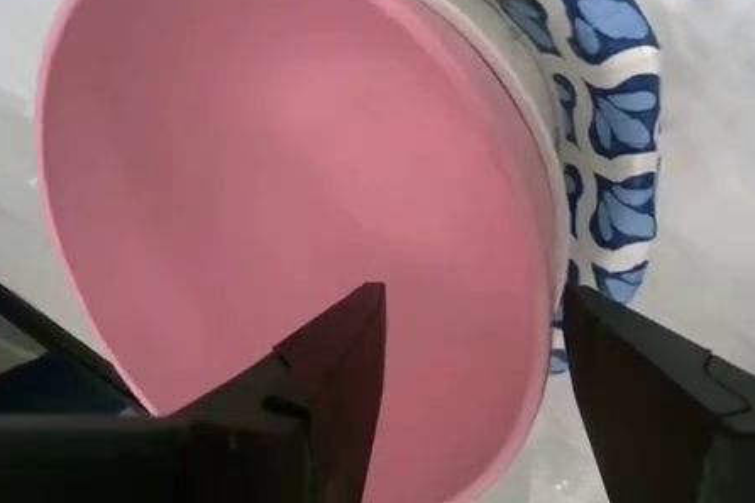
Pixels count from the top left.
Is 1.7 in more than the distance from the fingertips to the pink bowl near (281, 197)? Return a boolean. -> False
